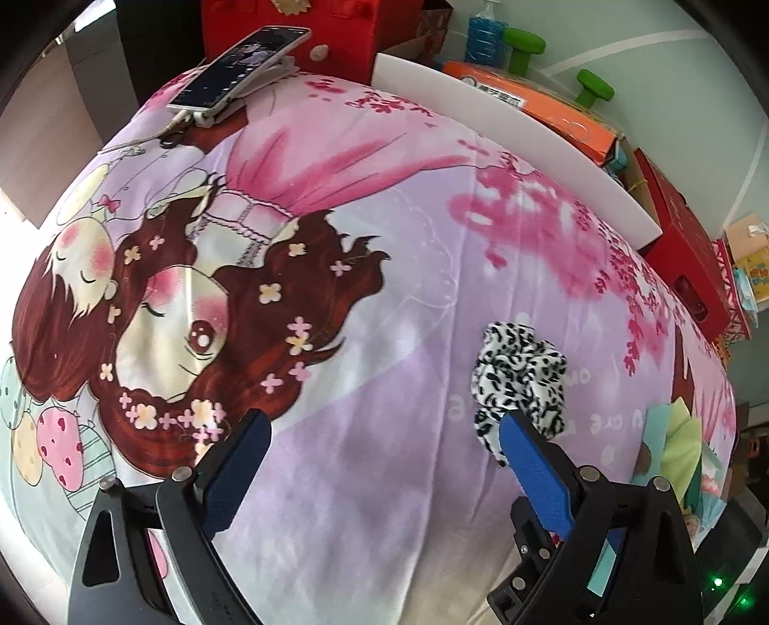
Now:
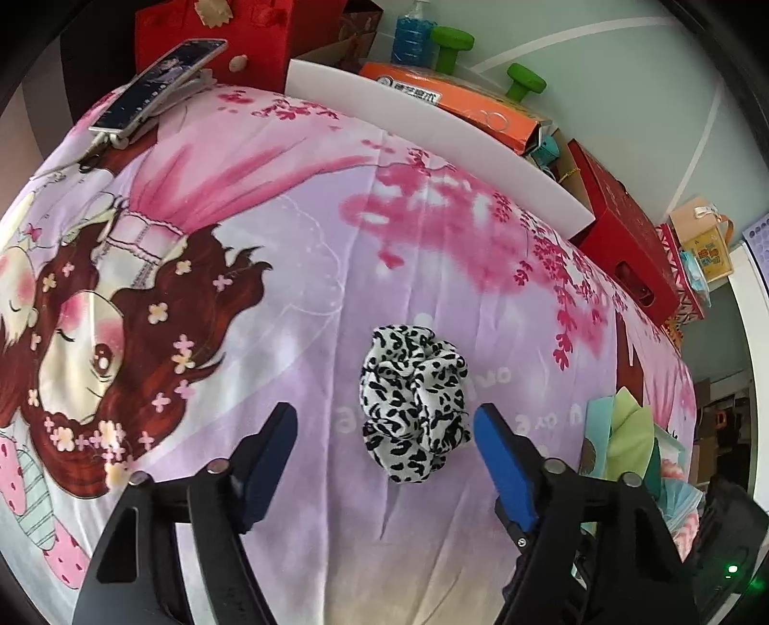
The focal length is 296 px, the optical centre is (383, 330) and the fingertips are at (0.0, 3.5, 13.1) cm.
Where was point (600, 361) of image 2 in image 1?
[660, 371]
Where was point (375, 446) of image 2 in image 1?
[485, 433]
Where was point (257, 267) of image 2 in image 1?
[375, 256]
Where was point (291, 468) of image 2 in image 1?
[404, 452]
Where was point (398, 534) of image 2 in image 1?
[487, 518]
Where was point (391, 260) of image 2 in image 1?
[496, 260]
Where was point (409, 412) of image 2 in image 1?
[522, 402]
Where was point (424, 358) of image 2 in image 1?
[533, 354]
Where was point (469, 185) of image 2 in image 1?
[554, 193]
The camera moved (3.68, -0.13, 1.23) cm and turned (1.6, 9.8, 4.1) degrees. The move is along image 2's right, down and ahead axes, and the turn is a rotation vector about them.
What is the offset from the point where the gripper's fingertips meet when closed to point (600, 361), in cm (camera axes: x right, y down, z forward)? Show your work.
In image 1: (660, 371)
Lens distortion: too large to triangulate
Depth ≈ 24.8 cm
Right of the camera ≈ 22.8 cm
Down from the camera ≈ 3.2 cm
From the fingertips = (right, down, depth) - fingertips = (22.8, 3.2, 24.8) - (0.0, 3.5, 13.1) = (22.8, -0.3, 11.7) cm
Between the fingers? no
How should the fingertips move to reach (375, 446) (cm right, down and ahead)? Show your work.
In image 1: (485, 433)
Lens distortion: too large to triangulate
Depth ≈ 13.6 cm
Right of the camera ≈ -0.4 cm
Down from the camera ≈ 5.6 cm
From the fingertips = (right, down, depth) - fingertips = (-0.4, 5.6, 13.6) - (0.0, 3.5, 13.1) = (-0.4, 2.1, 0.5) cm
Between the fingers? no
